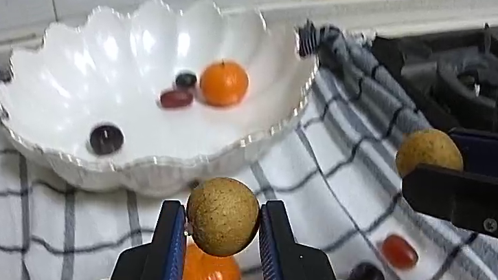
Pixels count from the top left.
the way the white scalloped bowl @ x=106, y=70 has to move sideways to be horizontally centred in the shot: right.
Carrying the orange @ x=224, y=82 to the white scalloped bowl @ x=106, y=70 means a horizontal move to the left in the frame.
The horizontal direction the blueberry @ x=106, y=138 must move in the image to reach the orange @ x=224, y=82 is right.
